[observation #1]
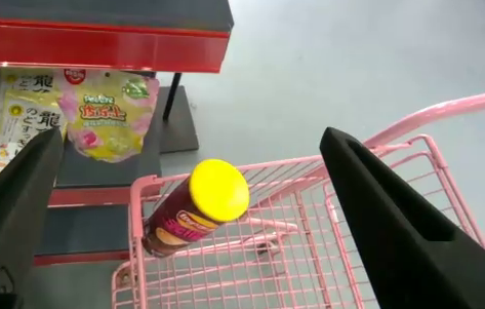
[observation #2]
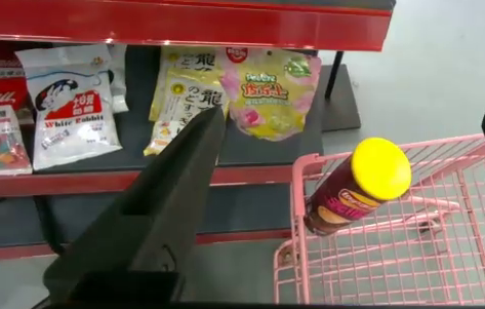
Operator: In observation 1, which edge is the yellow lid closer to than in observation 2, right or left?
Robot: left
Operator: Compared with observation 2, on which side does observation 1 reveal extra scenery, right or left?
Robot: right
